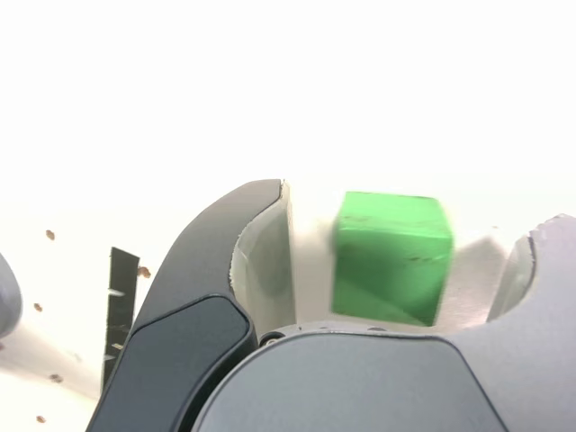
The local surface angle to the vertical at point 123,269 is 90°.
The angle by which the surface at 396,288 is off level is 0°.
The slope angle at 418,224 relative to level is 89°.
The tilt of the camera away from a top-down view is 26°.
